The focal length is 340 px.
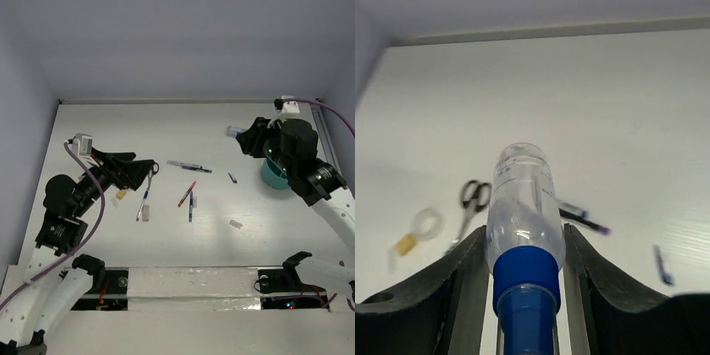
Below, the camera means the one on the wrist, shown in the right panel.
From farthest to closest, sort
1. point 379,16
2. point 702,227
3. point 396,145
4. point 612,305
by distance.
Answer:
point 379,16 > point 396,145 > point 702,227 > point 612,305

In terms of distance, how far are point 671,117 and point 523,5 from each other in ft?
1.220

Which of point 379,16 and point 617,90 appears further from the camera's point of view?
point 379,16

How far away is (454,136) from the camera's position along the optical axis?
0.628 m

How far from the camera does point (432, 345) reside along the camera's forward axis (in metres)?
0.062

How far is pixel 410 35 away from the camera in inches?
33.53

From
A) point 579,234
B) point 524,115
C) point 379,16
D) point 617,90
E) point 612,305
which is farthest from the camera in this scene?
point 379,16

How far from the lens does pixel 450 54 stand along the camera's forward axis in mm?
731

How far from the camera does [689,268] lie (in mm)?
393

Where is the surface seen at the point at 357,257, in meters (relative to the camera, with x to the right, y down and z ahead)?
(-0.317, 0.146, 0.602)

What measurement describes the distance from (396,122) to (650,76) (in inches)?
19.96

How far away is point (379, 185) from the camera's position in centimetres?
65.2

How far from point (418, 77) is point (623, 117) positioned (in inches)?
18.40

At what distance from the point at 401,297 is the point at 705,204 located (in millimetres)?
421

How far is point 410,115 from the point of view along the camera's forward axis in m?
0.700

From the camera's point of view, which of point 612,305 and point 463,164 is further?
point 463,164

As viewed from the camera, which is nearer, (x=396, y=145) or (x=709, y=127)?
(x=709, y=127)

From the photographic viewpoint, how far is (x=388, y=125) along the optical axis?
71.5cm

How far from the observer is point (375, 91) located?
0.781 metres

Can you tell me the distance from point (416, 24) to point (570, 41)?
1.354 ft

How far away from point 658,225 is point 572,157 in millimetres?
162

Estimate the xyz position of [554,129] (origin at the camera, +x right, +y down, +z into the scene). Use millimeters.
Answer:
(36, -78, 548)

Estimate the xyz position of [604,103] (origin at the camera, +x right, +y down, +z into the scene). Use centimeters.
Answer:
(11.4, -11.6, 53.2)
